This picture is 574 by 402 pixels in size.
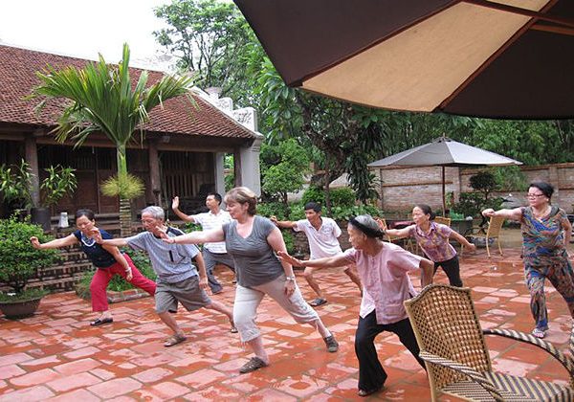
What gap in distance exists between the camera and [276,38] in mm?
2324

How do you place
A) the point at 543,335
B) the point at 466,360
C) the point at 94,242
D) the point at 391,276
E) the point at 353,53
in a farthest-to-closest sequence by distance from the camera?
the point at 94,242 > the point at 543,335 > the point at 391,276 > the point at 466,360 > the point at 353,53

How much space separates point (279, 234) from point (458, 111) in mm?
1763

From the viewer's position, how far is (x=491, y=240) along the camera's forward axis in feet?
41.9

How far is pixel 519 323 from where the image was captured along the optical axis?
18.2 ft

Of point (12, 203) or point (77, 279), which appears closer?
point (77, 279)

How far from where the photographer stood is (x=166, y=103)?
1507 centimetres

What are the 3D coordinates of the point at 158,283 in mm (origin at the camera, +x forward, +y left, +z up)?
(5398, 1375, -885)

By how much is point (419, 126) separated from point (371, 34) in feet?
56.6

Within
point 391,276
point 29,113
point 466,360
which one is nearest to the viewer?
point 466,360

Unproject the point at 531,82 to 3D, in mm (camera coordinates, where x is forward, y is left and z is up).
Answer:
(3264, -1580, 764)

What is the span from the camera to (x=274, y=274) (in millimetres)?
4418

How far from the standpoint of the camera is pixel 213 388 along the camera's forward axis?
4.09m

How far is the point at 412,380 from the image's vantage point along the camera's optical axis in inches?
158

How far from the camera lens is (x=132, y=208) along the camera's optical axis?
15242mm

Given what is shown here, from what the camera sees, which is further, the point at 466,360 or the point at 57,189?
the point at 57,189

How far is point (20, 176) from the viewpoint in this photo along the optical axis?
36.4ft

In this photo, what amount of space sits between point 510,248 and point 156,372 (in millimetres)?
9871

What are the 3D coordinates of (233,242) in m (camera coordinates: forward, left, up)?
(4.36, 0.46, -0.36)

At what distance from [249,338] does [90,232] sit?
2406mm

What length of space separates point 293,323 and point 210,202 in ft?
7.66

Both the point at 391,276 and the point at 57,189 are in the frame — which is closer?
the point at 391,276

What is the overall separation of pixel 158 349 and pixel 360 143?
27.7ft
